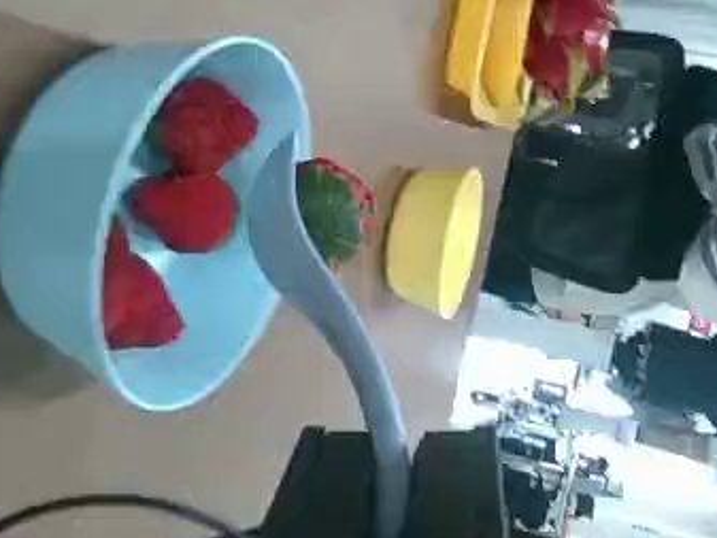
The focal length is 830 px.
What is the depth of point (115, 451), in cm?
31.7
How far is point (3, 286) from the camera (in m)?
0.241
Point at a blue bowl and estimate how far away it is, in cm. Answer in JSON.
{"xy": [77, 152], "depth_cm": 21.1}
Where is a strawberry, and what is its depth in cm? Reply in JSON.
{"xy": [192, 211], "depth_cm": 27.8}
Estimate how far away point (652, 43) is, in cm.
161.8
